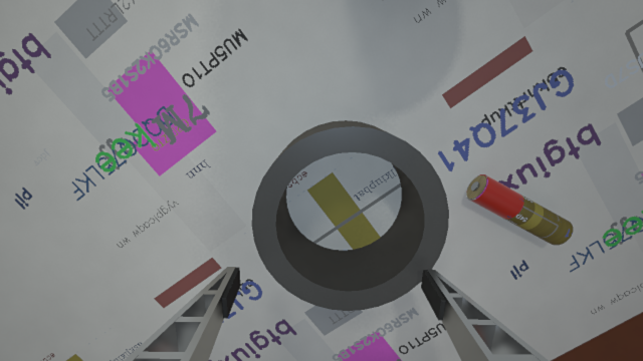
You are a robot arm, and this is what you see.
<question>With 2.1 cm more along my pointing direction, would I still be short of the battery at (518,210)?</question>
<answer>Yes</answer>
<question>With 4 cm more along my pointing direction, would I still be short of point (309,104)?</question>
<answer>Yes</answer>
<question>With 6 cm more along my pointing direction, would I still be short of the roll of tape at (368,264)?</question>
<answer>No</answer>
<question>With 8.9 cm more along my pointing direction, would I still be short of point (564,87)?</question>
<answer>No</answer>
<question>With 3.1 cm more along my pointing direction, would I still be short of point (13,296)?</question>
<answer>Yes</answer>
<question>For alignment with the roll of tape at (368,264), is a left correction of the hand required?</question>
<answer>No</answer>
